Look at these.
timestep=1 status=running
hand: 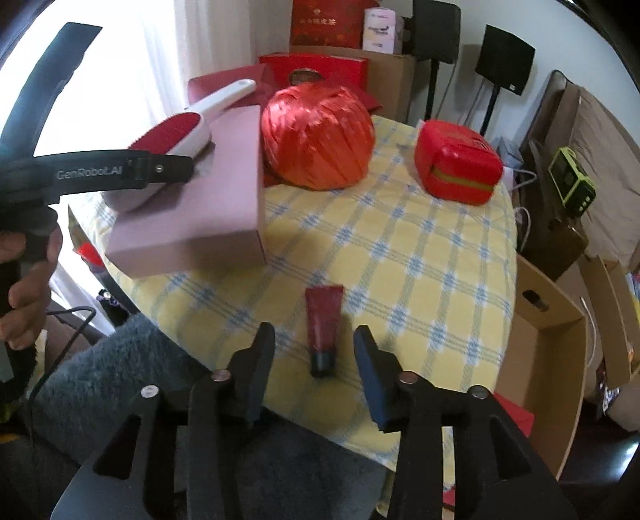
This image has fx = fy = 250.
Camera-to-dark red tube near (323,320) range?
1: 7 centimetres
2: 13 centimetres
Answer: 2
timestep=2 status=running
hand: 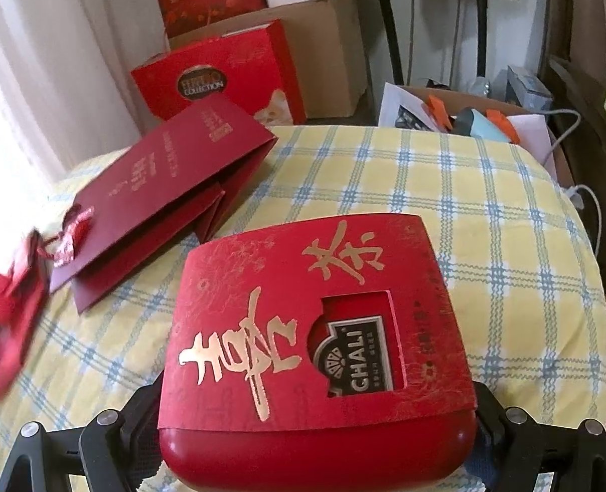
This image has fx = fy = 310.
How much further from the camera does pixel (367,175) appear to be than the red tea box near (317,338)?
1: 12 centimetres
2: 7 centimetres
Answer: 1
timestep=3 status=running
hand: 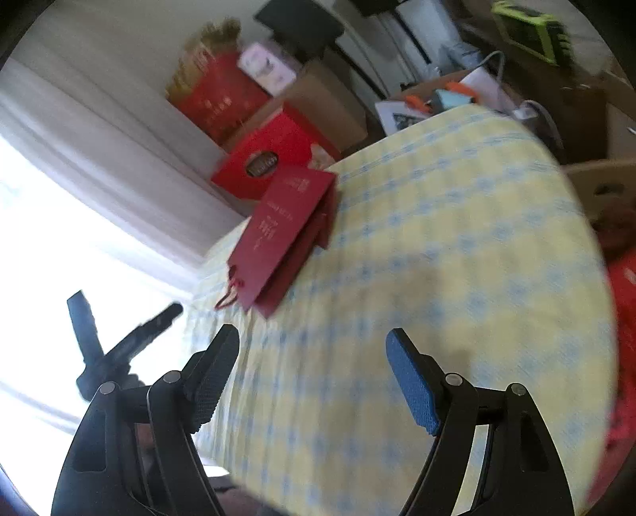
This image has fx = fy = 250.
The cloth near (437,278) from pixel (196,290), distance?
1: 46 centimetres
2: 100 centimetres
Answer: 1
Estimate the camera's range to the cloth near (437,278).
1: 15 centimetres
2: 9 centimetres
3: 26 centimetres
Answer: 1
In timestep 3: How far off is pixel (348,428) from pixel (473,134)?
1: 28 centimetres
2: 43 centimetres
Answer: 1
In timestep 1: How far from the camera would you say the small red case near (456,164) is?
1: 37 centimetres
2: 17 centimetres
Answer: 2
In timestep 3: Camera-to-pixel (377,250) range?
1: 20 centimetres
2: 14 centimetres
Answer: 1
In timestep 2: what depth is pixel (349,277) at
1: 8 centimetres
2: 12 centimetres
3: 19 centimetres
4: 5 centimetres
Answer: 1
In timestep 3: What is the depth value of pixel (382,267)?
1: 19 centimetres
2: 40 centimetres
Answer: 1
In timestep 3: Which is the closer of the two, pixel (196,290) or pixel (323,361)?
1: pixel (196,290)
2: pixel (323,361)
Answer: 2
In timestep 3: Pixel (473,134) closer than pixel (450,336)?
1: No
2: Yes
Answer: 1
